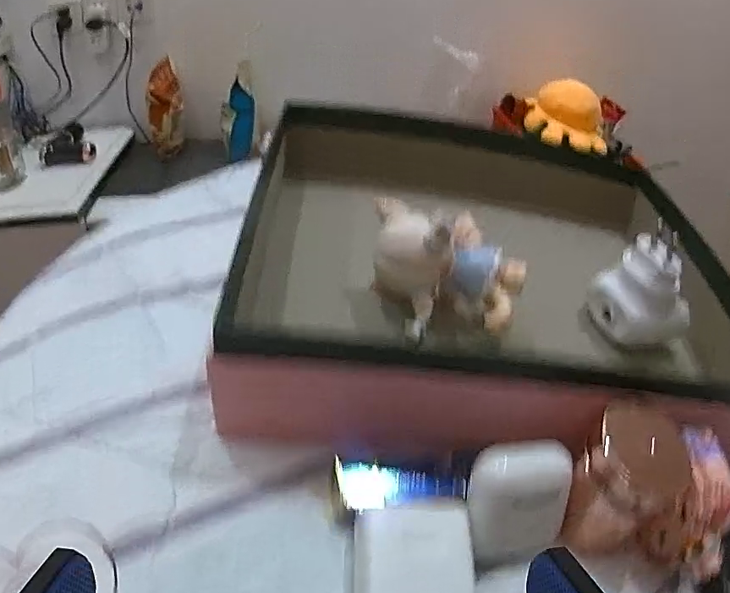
the surface at (318, 70) camera range - 111 centimeters
closer one (the surface at (341, 376), the surface at (107, 129)) - The surface at (341, 376)
the surface at (717, 285) observed depth - 28 centimeters
